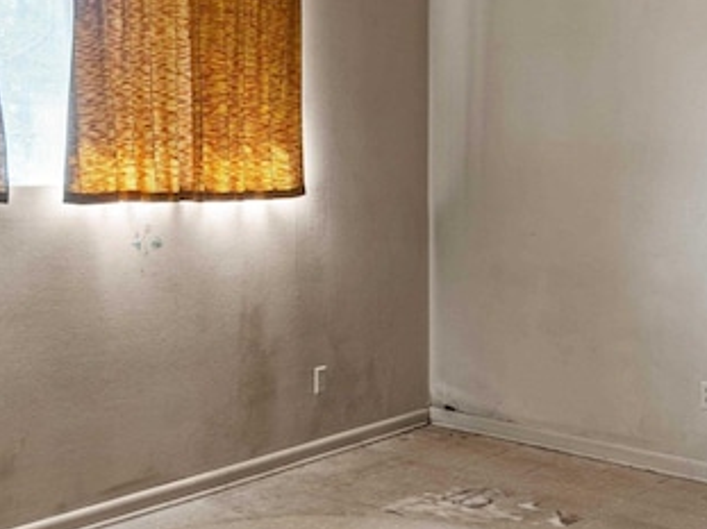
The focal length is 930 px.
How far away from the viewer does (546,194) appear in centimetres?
426

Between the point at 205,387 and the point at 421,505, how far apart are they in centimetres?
91

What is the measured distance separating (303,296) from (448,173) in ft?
3.54

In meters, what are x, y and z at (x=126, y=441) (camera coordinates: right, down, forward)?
(-0.81, 0.63, 3.34)

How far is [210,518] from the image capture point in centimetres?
337

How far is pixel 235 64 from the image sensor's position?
3538mm

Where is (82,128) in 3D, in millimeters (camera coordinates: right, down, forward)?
(-918, -461, 3054)

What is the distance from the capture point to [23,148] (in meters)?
3.01

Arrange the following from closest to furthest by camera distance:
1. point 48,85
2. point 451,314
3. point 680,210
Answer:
point 48,85
point 680,210
point 451,314

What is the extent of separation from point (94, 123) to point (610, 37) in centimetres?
225

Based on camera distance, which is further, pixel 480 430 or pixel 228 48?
pixel 480 430

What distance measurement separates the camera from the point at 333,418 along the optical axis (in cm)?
418

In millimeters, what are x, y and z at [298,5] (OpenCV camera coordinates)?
(-228, -1084, 3780)

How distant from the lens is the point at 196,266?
139 inches

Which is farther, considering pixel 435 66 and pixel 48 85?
pixel 435 66

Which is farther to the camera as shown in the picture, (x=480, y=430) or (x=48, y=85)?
(x=480, y=430)

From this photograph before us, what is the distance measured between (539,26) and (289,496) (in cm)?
232

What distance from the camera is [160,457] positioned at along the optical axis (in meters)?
3.46

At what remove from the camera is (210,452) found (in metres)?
3.63

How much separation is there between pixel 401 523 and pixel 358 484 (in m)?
0.43

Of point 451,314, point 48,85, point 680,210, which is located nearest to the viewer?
point 48,85

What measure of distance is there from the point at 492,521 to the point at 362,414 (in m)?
1.06

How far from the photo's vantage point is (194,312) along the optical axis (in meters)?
3.53
